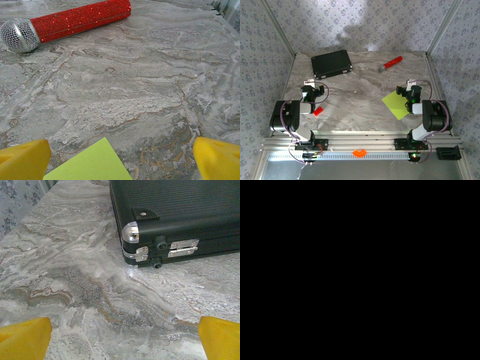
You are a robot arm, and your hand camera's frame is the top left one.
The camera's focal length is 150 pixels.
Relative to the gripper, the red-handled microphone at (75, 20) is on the left.
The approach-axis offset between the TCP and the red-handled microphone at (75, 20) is 20.9 centimetres.
